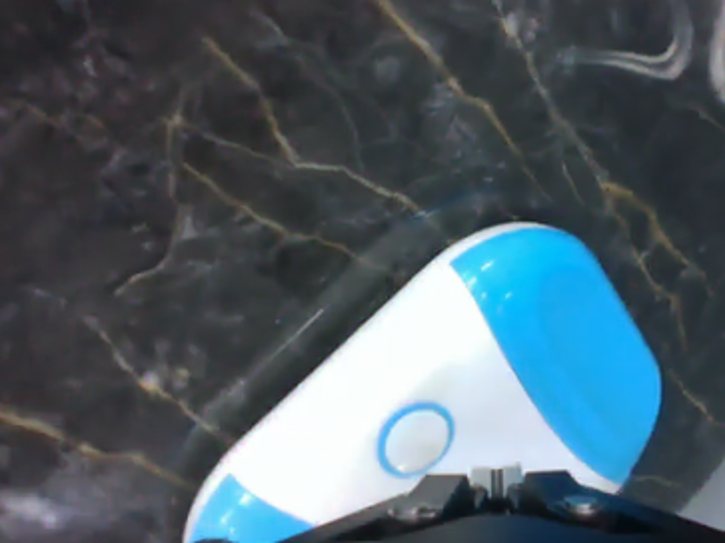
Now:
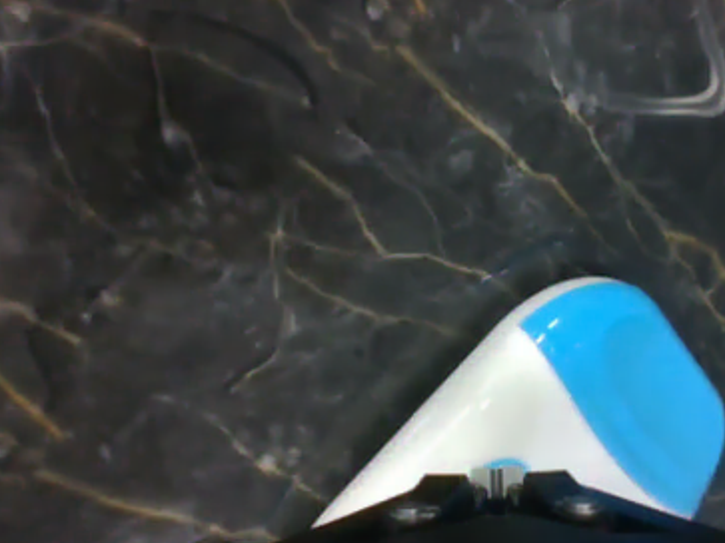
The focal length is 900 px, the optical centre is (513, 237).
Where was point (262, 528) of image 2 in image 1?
[140, 454]
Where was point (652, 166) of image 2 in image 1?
[593, 108]
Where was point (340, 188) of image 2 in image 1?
[251, 80]
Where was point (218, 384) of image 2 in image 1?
[101, 283]
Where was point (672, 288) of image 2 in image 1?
[605, 245]
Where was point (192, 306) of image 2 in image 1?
[75, 190]
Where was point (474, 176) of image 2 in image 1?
[400, 89]
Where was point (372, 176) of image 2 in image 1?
[288, 72]
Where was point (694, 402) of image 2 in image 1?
[620, 364]
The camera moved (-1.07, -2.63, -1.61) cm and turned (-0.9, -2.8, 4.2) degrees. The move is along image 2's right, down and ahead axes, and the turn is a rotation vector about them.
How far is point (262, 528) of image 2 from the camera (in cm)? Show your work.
Match in image 1: (140, 454)
Lens distortion: small
Without the rotation = (140, 454) rotated by (0.9, 2.8, -4.2) degrees = (208, 460)
Shift in y = 460 - 528 = -68 px
Pixels from centre = 460 - 237 = 223 px
Depth = (focal length * move down - pixels from centre * move ahead) / shift = (900 * (-2.63) - 223 * (-1.61)) / (-68) = (-2367 - (-359.03)) / (-68) = -2007.97 / (-68) = 29.5 cm
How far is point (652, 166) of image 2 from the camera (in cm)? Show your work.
Match in image 1: (593, 108)
Lens distortion: small
Without the rotation = (593, 108) rotated by (0.9, 2.8, -4.2) degrees = (627, 86)
Shift in y = 86 - 166 = -80 px
Pixels from centre = 86 - 237 = -151 px
Depth = (focal length * move down - pixels from centre * move ahead) / shift = (900 * (-2.63) - (-151) * (-1.61)) / (-80) = (-2367 - 243.11) / (-80) = -2610.11 / (-80) = 32.6 cm
